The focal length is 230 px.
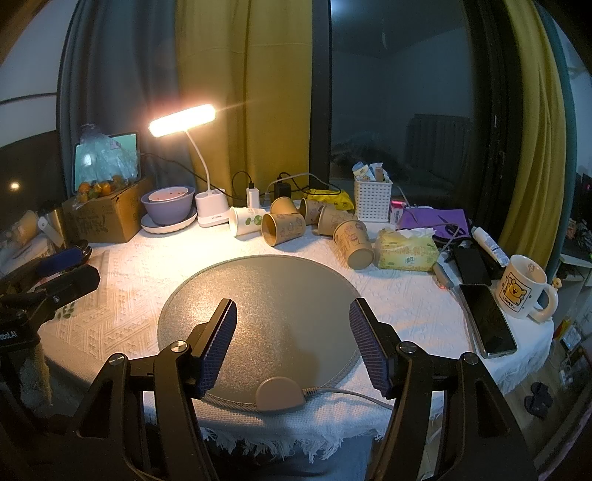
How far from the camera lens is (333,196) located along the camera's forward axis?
62.1cm

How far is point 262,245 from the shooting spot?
0.512 m

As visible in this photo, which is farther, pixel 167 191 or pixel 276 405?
pixel 167 191

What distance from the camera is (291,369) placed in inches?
9.39

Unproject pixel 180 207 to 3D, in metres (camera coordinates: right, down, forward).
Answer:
(-0.302, -0.094, 0.557)

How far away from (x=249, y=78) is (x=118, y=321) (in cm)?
61.9

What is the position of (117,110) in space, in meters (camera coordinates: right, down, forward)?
(-0.564, -0.423, 0.477)

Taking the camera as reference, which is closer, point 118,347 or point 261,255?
point 118,347

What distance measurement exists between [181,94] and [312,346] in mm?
652

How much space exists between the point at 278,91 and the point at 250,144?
0.170 metres

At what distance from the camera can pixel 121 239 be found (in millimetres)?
485

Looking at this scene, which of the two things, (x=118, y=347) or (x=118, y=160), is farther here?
(x=118, y=160)

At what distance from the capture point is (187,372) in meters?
0.065

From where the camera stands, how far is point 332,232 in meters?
0.520

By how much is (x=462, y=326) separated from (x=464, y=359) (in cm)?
29.9

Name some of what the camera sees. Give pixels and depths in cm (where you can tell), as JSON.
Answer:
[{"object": "round grey mat", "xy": [258, 326], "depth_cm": 30.0}, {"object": "mug", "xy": [522, 286]}]

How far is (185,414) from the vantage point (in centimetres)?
4.4

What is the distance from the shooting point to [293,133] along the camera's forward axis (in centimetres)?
57.7
